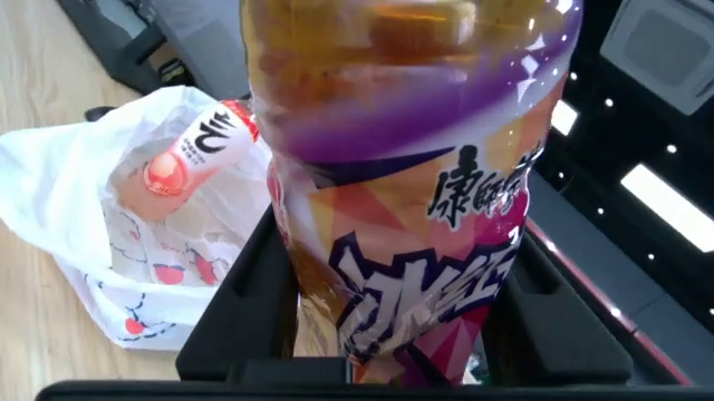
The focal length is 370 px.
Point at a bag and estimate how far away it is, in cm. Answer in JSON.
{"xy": [145, 269], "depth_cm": 35.5}
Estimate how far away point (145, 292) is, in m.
0.265
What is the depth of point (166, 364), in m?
0.305
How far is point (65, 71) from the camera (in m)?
0.507
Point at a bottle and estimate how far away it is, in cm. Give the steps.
Location: (154, 189)
Edge pixels: (173, 143), (205, 181)
Span in pixels = √((205 - 173)² + (181 - 143)²) = 50 px
Physical span ≈ 5.3 cm
Distance = focal length · physical span / span in pixels = 370 · 5.3 / 50 = 39.2 cm
